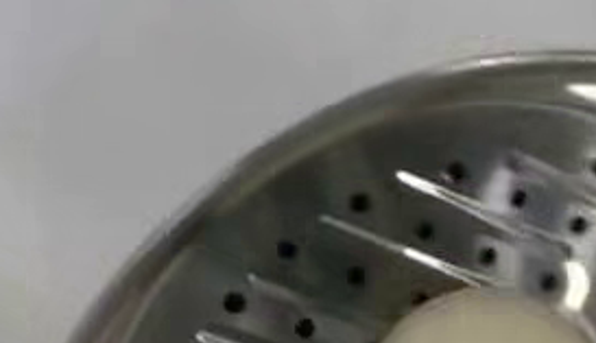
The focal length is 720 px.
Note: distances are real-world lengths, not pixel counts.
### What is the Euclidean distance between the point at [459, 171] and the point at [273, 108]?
approx. 0.164 metres

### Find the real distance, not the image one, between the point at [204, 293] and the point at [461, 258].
approx. 0.087 metres

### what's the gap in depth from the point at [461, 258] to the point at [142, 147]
approx. 0.143 metres

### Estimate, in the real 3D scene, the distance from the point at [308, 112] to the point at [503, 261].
approx. 0.172 metres

